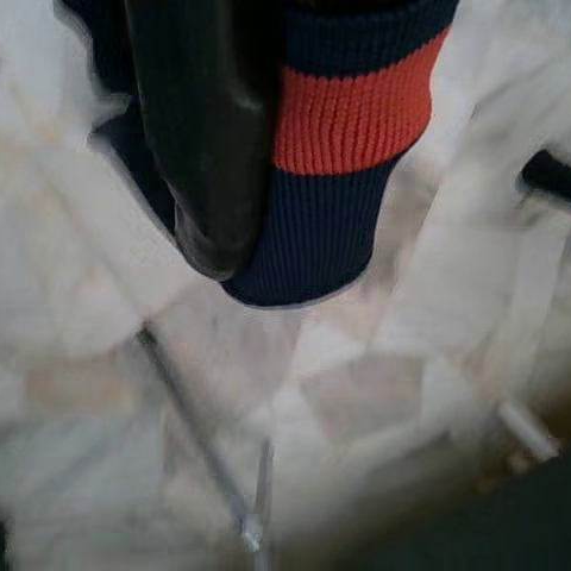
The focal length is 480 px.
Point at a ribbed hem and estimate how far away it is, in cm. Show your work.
Pixel: (327, 46)
Edge pixels: (286, 45), (436, 34)
Size in pixels = sqrt((436 - 286)^2 + (45 - 34)^2) = 150 px
Real size: about 1.8 cm
Distance = focal length * real size / size in pixels = 480 * 1.8 / 150 = 5.8 cm
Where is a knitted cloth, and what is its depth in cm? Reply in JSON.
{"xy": [356, 100], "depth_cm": 5.9}
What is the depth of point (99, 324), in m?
0.797
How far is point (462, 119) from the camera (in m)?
0.770
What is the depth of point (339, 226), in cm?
7.2
